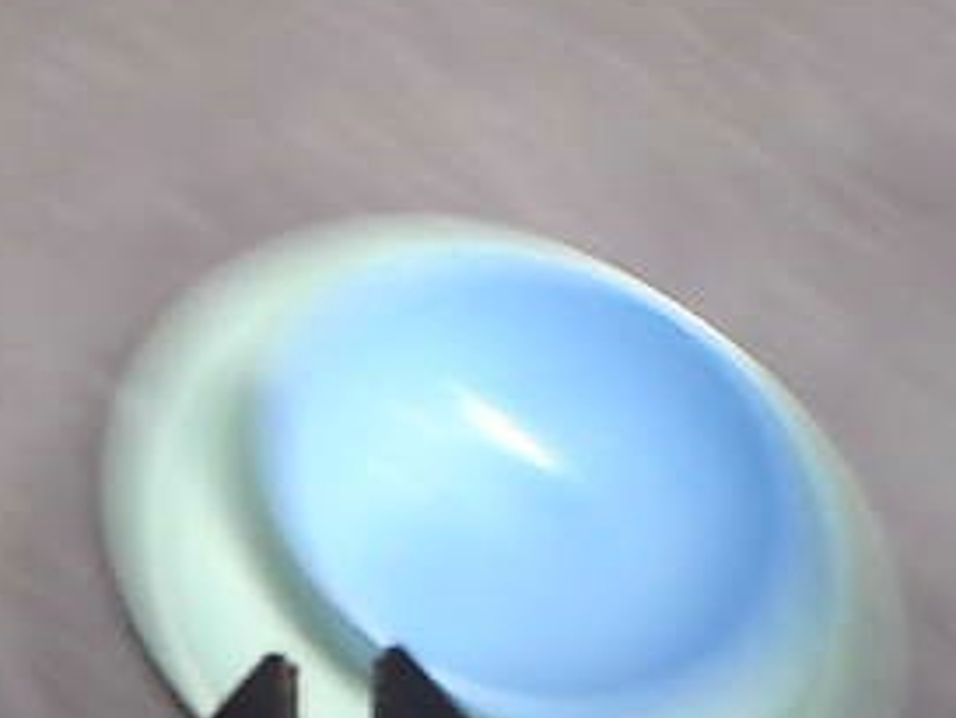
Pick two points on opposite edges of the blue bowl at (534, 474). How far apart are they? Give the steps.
True size ≈ 15.9 cm
Edge pixels: (296, 327), (794, 647)
Size in pixels = √((794 - 296)² + (647 - 327)²) = 592 px
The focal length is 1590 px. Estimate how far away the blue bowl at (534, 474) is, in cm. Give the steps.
Depth = focal length · true size / size in pixels = 1590 · 15.9 / 592 = 42.7 cm
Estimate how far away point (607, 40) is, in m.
0.60
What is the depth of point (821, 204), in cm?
55.4
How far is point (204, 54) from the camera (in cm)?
56.5
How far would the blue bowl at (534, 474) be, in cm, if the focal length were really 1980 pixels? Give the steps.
Depth = focal length · true size / size in pixels = 1980 · 15.9 / 592 = 53.2 cm
